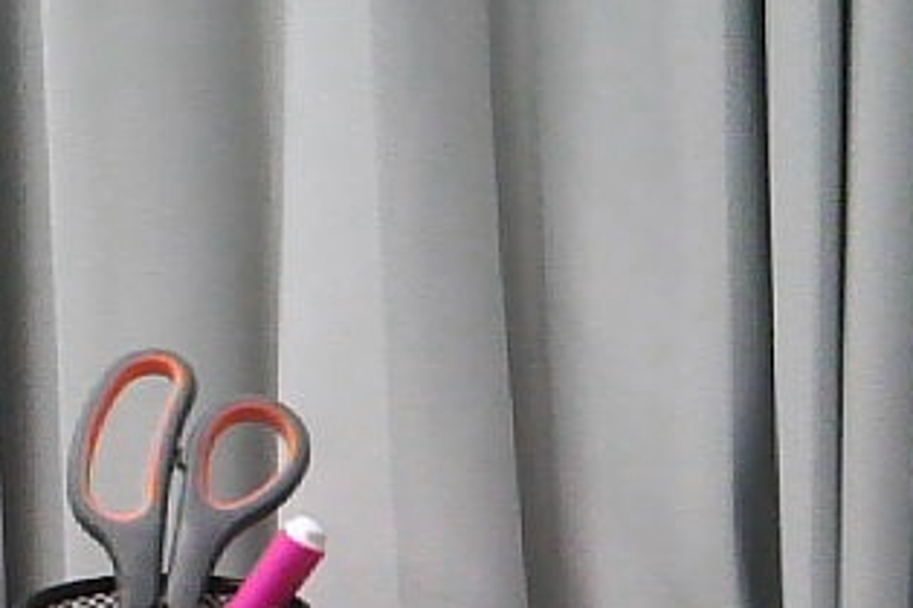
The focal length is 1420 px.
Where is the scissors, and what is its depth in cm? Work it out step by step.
Location: (155, 586)
Opposite edges: (76, 436), (230, 540)
Span in the image = √((230 − 76)² + (540 − 436)²) = 186 px
Physical span ≈ 6.2 cm
Distance from the camera = focal length × physical span / span in the image = 1420 × 6.2 / 186 = 47.3 cm
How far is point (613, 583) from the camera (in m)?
0.68
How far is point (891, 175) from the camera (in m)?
0.59
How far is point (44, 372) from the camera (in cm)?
74.5
